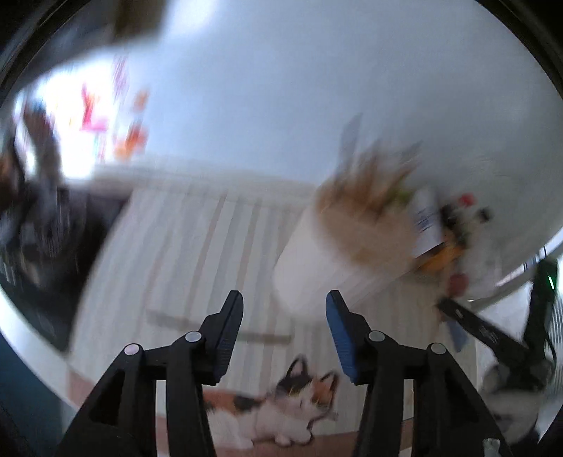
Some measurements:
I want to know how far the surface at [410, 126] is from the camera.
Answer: 30 cm
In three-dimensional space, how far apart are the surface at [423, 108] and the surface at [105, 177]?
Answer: 77 cm
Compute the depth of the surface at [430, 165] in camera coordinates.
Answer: 36 cm
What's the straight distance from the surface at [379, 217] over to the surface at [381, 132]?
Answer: 18 cm
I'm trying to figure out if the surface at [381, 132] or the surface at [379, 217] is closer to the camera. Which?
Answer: the surface at [379, 217]
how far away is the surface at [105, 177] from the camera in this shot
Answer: 44 cm
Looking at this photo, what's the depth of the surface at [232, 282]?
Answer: 38 cm
